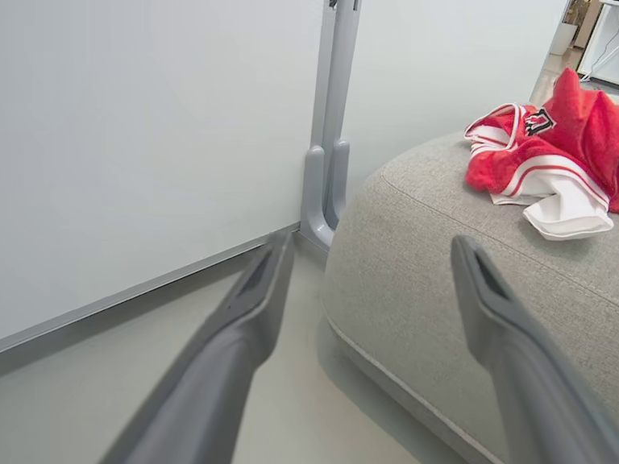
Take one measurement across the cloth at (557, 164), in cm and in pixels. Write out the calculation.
Actual size ≈ 12.7 cm
Edge pixels: (539, 108), (581, 237)
Size in pixels = √((581 − 539)² + (237 − 108)²) = 136 px
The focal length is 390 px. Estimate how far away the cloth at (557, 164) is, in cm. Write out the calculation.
Distance = focal length × actual size / size in pixels = 390 × 12.7 / 136 = 36.4 cm
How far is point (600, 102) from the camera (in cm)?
34.2
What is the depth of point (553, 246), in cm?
35.8
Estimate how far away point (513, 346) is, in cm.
7.5
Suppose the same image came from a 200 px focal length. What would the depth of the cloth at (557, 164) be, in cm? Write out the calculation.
Distance = focal length × actual size / size in pixels = 200 × 12.7 / 136 = 18.7 cm
